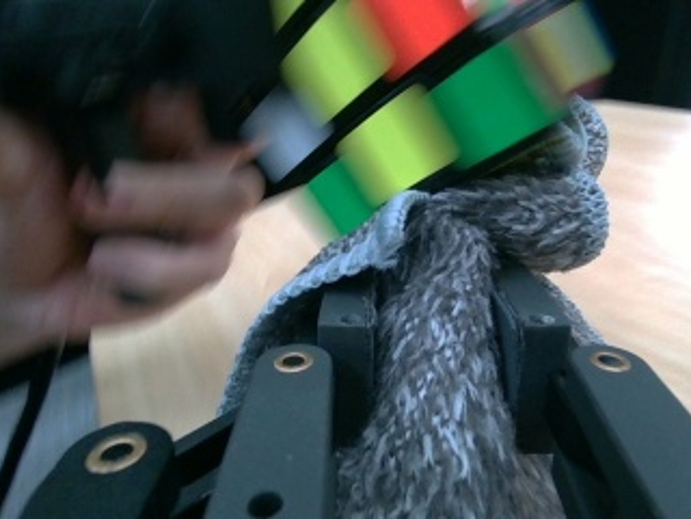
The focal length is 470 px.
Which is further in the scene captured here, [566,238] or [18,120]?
[18,120]

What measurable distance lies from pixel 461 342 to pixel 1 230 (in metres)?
0.155

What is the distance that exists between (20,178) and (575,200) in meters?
0.151

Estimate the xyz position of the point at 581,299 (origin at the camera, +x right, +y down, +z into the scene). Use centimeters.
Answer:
(14.0, 2.4, 26.5)

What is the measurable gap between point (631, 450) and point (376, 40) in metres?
0.067

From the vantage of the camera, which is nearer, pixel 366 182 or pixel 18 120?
pixel 366 182

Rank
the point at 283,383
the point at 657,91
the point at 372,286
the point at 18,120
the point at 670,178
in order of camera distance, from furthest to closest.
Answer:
the point at 657,91
the point at 670,178
the point at 18,120
the point at 372,286
the point at 283,383

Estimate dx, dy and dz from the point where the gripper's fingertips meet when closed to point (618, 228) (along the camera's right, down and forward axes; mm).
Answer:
(176, -29, 207)

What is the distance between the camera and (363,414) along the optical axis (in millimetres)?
75

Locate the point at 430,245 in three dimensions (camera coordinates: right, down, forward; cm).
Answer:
(1.6, -0.3, 8.7)

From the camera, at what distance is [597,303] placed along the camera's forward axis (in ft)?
0.850

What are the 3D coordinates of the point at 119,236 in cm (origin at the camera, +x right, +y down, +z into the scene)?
(-7.9, -0.8, 17.1)

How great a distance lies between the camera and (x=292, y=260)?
389mm

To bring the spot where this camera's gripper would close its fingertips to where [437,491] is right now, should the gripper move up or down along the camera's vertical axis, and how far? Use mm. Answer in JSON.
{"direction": "down", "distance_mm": 25}

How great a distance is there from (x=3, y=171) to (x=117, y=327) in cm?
8.5

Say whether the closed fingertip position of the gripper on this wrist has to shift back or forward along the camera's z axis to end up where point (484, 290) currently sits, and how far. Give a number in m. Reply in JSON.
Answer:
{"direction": "back", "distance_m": 0.029}

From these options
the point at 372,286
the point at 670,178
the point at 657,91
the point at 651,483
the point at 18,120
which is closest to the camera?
the point at 651,483

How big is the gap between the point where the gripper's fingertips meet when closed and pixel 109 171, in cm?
11.1

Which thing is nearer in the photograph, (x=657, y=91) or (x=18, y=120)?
(x=18, y=120)

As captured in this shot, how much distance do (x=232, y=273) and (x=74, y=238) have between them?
0.218m

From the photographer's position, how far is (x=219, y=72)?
8.4cm

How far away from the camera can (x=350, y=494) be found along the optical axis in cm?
6.7

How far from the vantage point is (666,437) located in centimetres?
5.2

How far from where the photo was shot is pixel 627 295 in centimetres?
25.9

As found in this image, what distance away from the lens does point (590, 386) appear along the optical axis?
2.46 inches

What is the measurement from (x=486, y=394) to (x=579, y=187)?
0.154 feet

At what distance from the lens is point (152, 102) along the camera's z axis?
0.543ft
